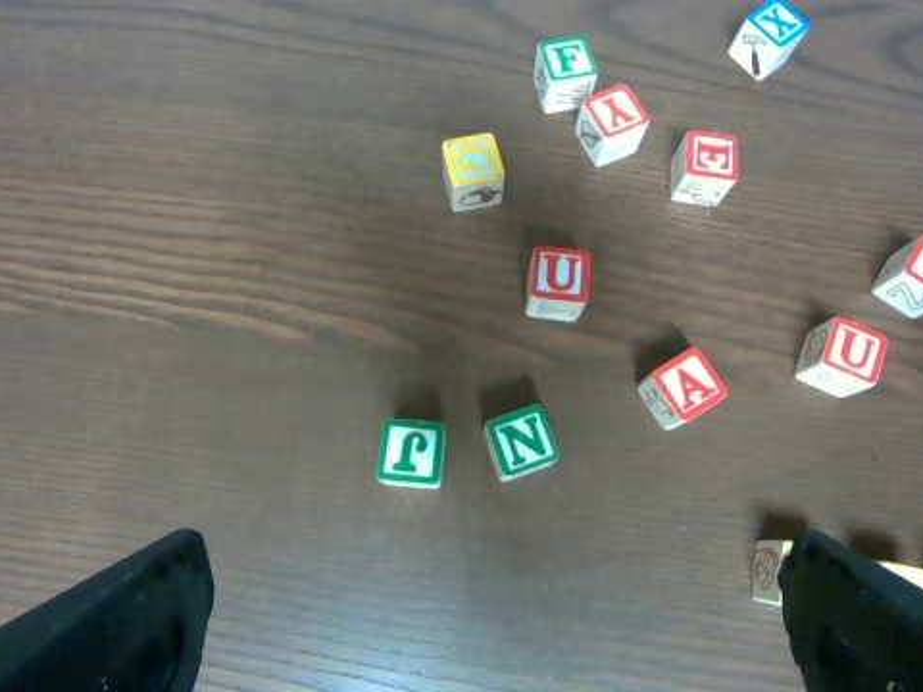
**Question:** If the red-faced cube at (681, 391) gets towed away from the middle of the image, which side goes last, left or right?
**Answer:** Left.

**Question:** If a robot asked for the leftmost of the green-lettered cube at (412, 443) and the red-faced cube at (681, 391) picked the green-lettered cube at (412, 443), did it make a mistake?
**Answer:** No.

